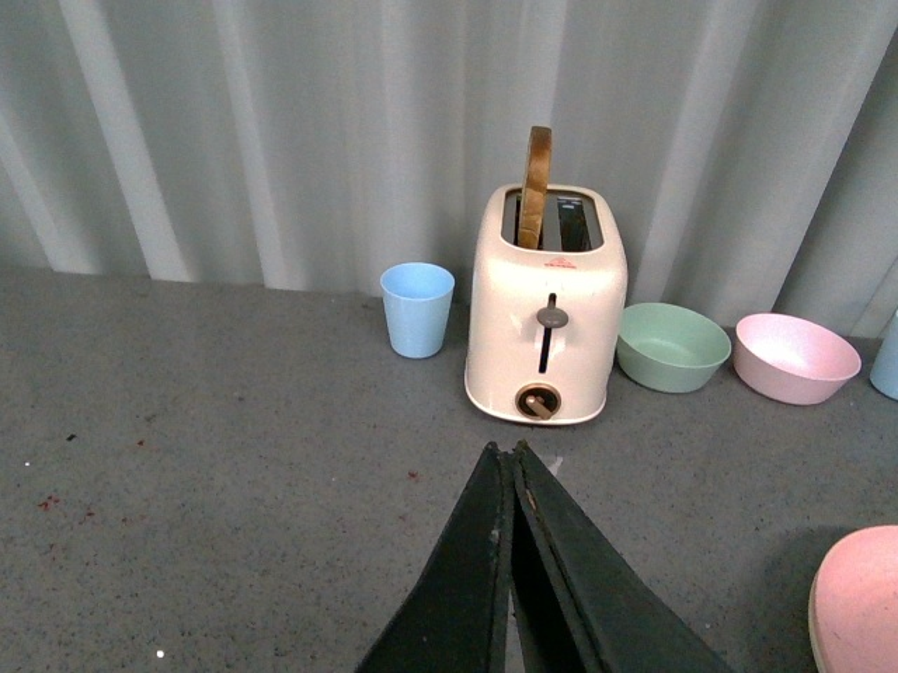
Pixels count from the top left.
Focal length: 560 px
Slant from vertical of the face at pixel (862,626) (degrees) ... 75
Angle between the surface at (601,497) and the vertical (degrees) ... 90
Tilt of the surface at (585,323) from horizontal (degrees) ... 86
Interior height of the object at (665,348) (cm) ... 4.0
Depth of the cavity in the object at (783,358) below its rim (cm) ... 3.6
